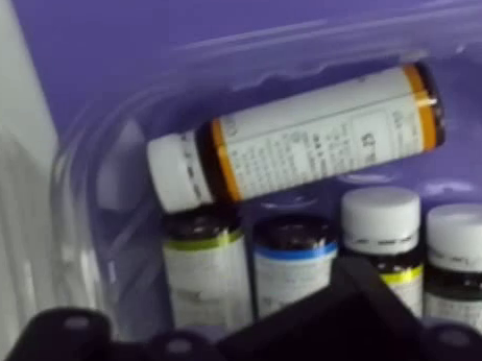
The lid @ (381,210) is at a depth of 20.7 centimeters.
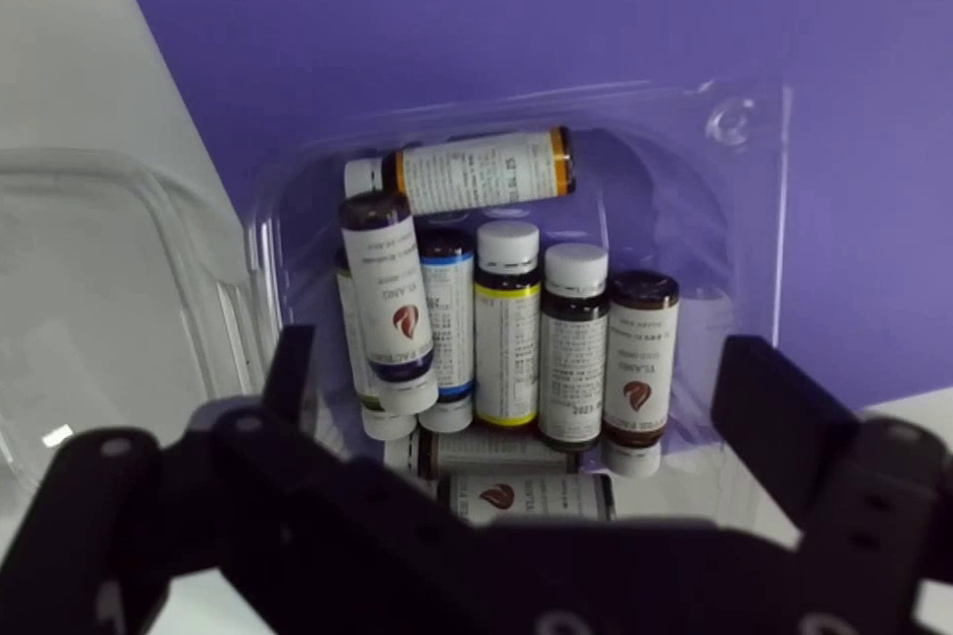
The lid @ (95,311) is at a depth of 32.0 centimeters.
